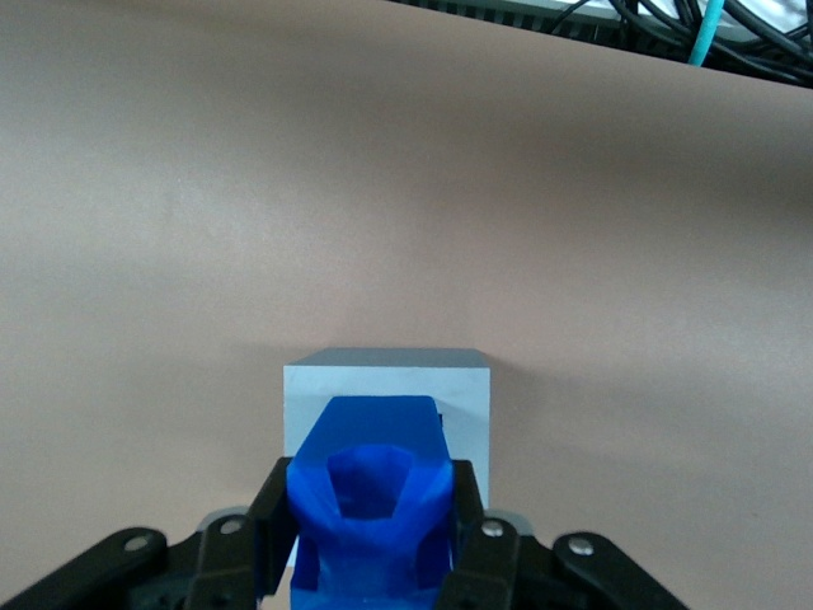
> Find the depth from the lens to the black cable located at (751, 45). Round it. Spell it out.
Twelve inches
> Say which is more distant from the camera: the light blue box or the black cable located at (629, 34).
The black cable
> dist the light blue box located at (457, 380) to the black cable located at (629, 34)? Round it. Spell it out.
Ten inches
